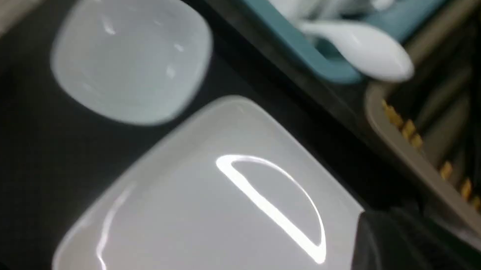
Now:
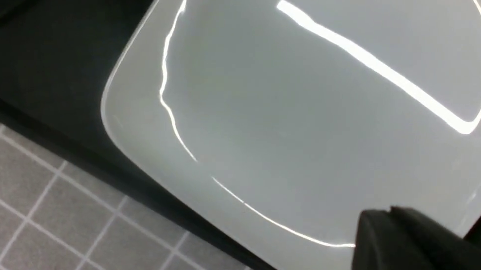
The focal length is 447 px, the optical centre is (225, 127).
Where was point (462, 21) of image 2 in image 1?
[316, 231]
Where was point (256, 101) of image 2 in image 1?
[171, 266]
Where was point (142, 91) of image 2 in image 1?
[87, 247]
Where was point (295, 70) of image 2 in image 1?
[203, 247]
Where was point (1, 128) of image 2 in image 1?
out of view
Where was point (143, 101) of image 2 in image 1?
[86, 255]
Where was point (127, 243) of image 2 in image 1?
out of view
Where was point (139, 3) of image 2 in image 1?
[99, 179]
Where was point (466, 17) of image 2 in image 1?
[319, 229]
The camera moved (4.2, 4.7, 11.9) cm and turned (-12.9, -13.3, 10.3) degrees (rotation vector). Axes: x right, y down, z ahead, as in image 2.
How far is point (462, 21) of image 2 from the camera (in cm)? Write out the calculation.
Match in image 1: (316, 231)
Lens distortion: small
Corrected for the turn = (316, 231) rotated by (12.9, 13.3, -10.3) degrees = (437, 104)
Parallax in y = 104 - 21 = 83 px
Pixels from centre = 104 - 127 = -23 px
Depth = (focal length * move down - pixels from centre * move ahead) / parallax = (447 * 4.7 - (-23) * 11.9) / 83 = (2100.9 - (-273.7)) / 83 = 2374.6 / 83 = 28.6 cm
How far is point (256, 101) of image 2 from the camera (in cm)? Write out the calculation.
Match in image 1: (171, 266)
Lens distortion: small
Corrected for the turn = (171, 266) rotated by (12.9, 13.3, -10.3) degrees = (291, 160)
Parallax in y = 160 - 101 = 59 px
Pixels from centre = 160 - 127 = 33 px
Depth = (focal length * move down - pixels from centre * move ahead) / parallax = (447 * 4.7 - 33 * 11.9) / 59 = (2100.9 - 392.7) / 59 = 1708.2 / 59 = 29.0 cm
